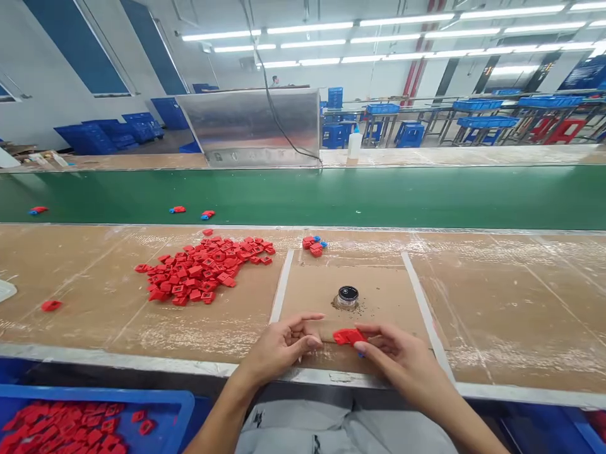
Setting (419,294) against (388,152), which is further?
(388,152)

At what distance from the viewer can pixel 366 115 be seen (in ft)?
10.83

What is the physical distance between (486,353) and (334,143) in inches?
156.23

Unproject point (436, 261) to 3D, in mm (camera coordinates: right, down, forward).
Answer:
(307, 104, 457)

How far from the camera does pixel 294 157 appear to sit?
101.7 centimetres

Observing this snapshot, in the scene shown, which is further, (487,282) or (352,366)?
(487,282)

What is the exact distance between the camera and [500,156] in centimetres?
106.6

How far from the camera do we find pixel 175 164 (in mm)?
1224

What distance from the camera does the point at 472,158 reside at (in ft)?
3.49

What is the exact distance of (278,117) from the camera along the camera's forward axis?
87.5cm

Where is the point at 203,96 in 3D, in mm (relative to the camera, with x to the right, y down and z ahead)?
(-416, -716, 858)

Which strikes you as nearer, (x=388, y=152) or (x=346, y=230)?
(x=346, y=230)

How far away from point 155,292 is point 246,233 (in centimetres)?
27.1

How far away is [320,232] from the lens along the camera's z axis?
566 mm

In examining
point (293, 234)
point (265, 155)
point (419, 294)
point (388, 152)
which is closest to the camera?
point (419, 294)

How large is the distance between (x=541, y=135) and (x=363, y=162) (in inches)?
210.92

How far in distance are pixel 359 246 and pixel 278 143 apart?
79.1 cm

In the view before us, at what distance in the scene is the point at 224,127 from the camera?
943mm

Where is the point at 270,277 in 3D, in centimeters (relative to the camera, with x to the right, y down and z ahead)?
(-7.1, 14.7, 43.8)

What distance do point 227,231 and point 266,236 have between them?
128mm

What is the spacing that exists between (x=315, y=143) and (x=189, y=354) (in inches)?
41.11

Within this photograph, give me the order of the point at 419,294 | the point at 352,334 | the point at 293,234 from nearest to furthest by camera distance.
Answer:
the point at 352,334 < the point at 419,294 < the point at 293,234

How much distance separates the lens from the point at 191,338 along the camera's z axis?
339 mm
